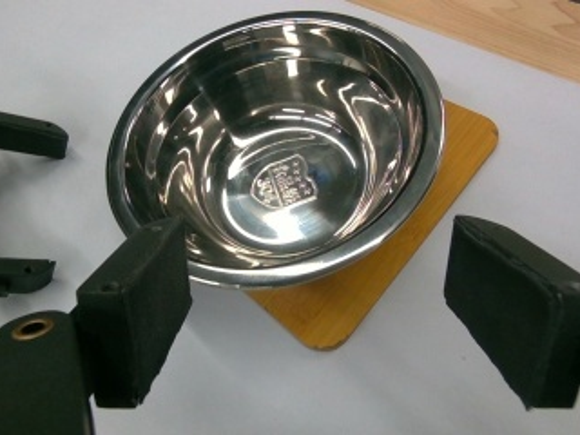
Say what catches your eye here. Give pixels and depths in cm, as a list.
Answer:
- shiny steel bowl (278, 144): 20.4 cm
- small square wooden board (356, 303): 16.6 cm

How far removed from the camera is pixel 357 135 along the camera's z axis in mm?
191

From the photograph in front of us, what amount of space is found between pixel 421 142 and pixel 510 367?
8.7 cm

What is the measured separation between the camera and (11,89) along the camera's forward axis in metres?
0.29

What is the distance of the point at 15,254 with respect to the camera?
0.22 metres

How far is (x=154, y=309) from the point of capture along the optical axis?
0.08 meters

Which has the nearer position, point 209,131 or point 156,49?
point 209,131

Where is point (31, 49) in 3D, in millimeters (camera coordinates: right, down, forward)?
(-208, -135, 312)

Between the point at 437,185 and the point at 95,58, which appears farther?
the point at 95,58

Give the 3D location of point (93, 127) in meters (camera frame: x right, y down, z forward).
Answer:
(-0.128, -0.058, 0.253)

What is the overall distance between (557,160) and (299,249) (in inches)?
4.96

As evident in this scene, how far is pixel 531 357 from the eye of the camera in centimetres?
7.1

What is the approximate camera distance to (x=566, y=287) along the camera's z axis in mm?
65

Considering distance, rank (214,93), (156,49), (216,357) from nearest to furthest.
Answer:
(216,357)
(214,93)
(156,49)

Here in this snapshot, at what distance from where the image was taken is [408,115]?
0.16m

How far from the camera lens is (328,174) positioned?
0.19 m

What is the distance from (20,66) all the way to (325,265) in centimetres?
31.5

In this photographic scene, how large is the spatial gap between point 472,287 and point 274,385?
10.0 cm
